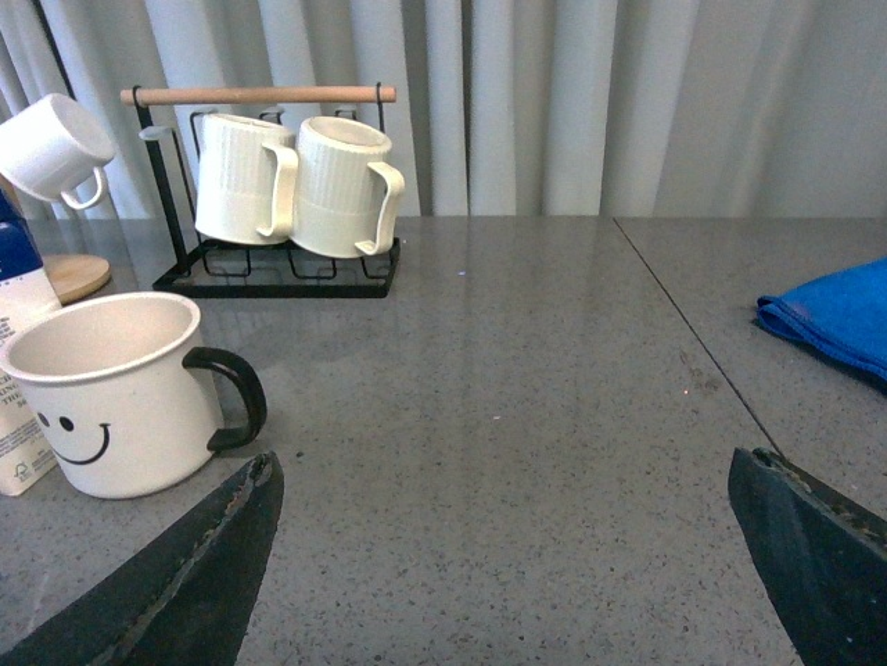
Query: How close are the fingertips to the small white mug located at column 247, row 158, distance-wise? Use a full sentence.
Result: Measured at the fingertips, my distance to the small white mug located at column 247, row 158 is 43.1cm.
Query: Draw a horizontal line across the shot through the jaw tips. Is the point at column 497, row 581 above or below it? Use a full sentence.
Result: The point at column 497, row 581 appears below the jaw tips in the shot.
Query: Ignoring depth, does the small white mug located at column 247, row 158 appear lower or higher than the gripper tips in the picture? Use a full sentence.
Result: In the picture, the small white mug located at column 247, row 158 appears higher than the gripper tips.
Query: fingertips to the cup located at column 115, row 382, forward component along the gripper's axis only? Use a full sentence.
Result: Along the gripper's pointing direction, the cup located at column 115, row 382 lies ahead of the fingertips by 14.3cm.
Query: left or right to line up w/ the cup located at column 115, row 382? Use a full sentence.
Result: To reach the cup located at column 115, row 382, the hand has to go left.
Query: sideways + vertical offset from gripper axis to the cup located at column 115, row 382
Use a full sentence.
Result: The sideways and vertical offset from the gripper's axis to the cup located at column 115, row 382 is 16.7cm to the left and 8.1cm down.
